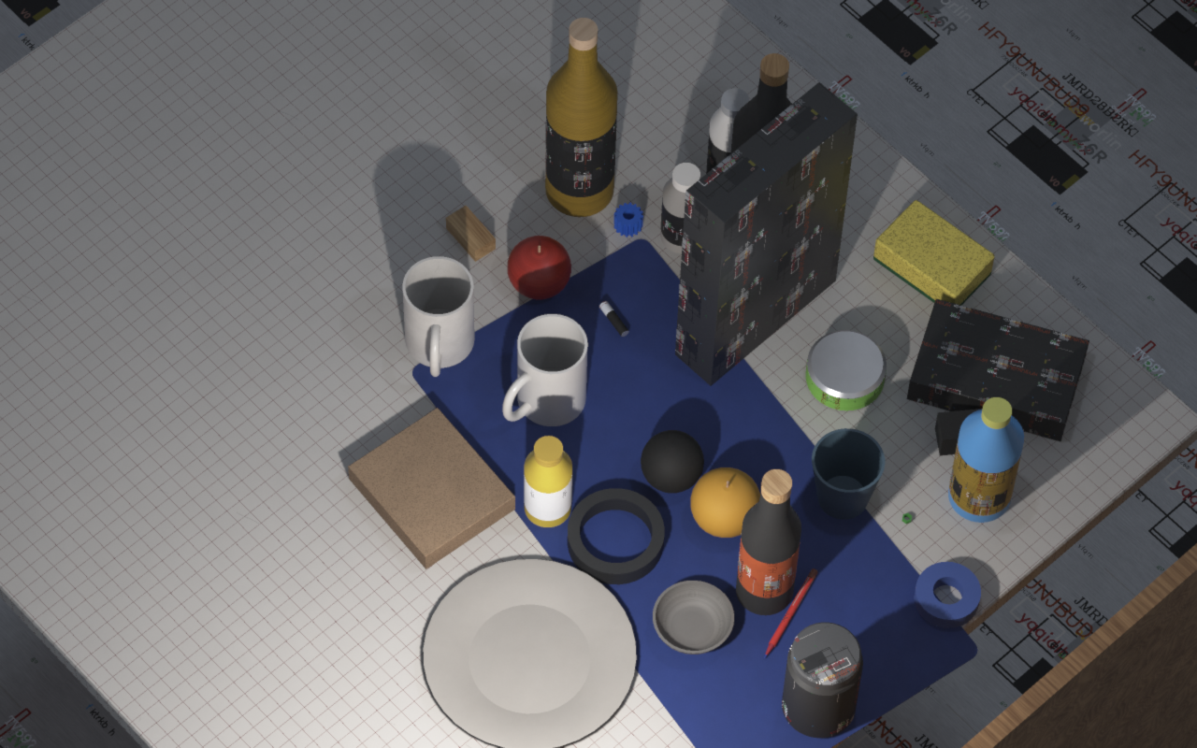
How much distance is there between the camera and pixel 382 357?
4.235 meters

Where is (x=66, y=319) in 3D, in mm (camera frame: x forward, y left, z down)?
(4252, 574, -59)

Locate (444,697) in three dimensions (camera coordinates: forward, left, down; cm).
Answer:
(401.3, 15.7, 33.0)

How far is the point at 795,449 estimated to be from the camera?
13.731 ft

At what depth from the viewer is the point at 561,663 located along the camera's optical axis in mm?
4047

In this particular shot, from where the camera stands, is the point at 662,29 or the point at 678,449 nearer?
the point at 678,449

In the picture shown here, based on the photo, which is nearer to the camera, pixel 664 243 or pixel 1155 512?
pixel 664 243

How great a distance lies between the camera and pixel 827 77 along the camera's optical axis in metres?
5.170

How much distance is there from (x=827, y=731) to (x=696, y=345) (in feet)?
1.490

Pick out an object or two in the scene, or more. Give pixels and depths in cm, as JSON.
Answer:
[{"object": "cup", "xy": [846, 471], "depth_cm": 415.9}, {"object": "sponge", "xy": [933, 255], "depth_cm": 426.6}]

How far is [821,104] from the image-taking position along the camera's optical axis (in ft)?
13.183

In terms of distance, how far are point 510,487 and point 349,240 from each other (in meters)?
0.356

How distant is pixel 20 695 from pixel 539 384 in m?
0.926

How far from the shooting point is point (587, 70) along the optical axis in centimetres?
412.9

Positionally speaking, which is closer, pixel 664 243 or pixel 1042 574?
pixel 664 243

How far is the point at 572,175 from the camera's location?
4260 mm

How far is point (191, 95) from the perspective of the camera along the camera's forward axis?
440.3cm

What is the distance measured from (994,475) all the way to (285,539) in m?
0.741
